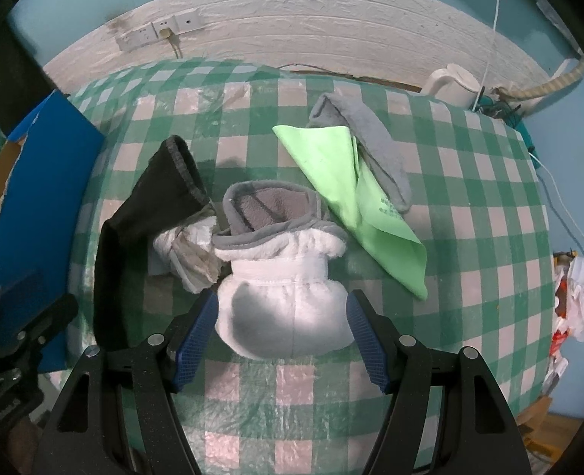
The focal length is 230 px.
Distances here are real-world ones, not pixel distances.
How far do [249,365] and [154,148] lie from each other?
23.1 cm

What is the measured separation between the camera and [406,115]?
0.700ft

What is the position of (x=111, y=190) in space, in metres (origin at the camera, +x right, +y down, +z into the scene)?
(-0.187, -0.049, 0.187)

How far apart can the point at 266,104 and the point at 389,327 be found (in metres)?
0.228

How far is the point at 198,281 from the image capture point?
5.65 inches

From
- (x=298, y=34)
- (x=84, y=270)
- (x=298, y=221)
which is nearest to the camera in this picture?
(x=298, y=221)

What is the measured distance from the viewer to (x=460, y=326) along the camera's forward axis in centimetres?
17.5

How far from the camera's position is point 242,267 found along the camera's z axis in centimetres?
13.5

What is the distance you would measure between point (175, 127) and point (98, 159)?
4.55 inches

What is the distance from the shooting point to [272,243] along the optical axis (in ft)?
0.431

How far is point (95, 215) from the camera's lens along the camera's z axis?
0.179 meters

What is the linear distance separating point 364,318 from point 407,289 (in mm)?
121

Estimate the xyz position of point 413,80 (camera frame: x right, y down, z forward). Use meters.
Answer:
(0.445, -0.558, 0.620)

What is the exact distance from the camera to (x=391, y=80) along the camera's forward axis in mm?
648

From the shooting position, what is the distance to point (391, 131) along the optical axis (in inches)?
8.49

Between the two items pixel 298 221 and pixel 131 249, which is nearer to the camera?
pixel 298 221

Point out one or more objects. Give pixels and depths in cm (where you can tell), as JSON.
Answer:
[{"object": "light green cloth", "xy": [342, 186], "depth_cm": 19.2}, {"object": "black sock", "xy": [141, 232], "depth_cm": 14.8}, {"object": "white kettle", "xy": [452, 83], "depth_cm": 42.7}, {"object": "green checked tablecloth", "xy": [255, 388], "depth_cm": 16.2}, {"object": "open blue cardboard box", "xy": [42, 171]}, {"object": "grey sock", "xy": [369, 140], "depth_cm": 18.0}]

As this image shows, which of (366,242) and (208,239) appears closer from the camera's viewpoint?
(208,239)
